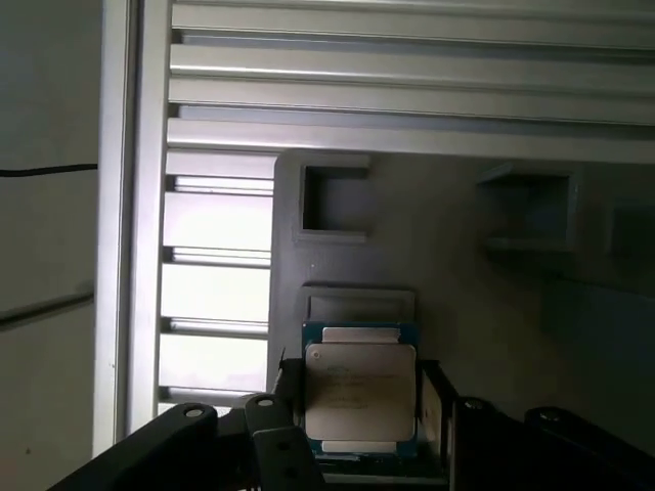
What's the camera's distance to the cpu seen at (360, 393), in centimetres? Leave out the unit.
15.4

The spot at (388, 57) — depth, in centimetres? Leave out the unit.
21.7

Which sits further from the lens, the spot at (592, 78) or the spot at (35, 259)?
spot at (35, 259)

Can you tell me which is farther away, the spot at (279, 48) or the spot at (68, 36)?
spot at (68, 36)

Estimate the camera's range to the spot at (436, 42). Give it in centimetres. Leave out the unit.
21.6

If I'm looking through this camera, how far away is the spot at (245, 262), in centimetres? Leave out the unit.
22.3

